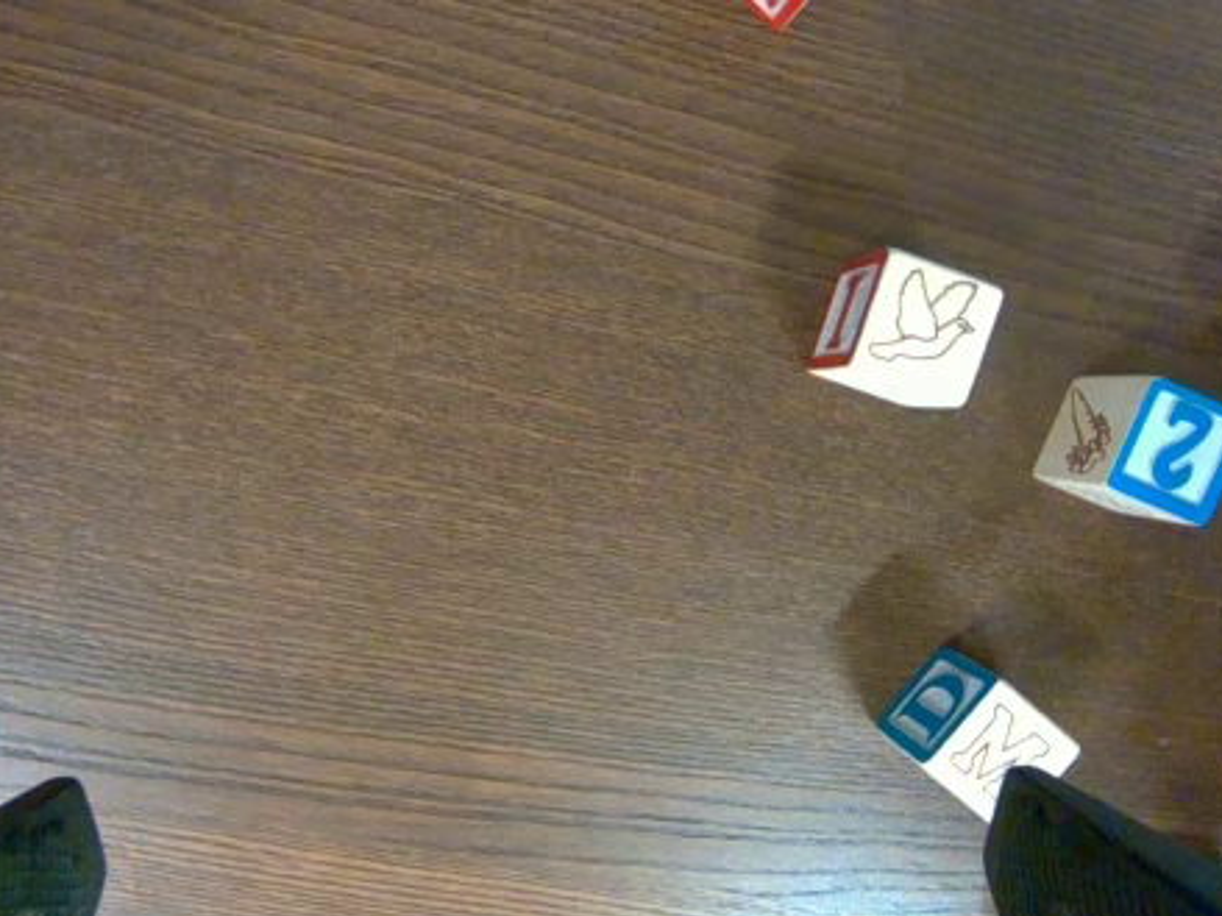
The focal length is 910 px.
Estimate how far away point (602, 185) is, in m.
0.23
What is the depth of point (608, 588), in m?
0.24
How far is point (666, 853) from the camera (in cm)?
25.4
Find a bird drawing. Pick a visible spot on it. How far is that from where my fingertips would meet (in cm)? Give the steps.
Where the fingertips would meet: at (540, 823), depth ≈ 9.5 cm
Bird drawing: at (928, 321), depth ≈ 21.1 cm
Ahead = object depth - fingertip depth = 21.1 - 9.5 = 11.6 cm
Right of the fingertips ≈ 9.0 cm
Down from the fingertips ≈ -7.6 cm
Total distance = √(ahead² + right² + down²) = √(11.6² + 9.0² + (-7.6)²) = 16.5 cm
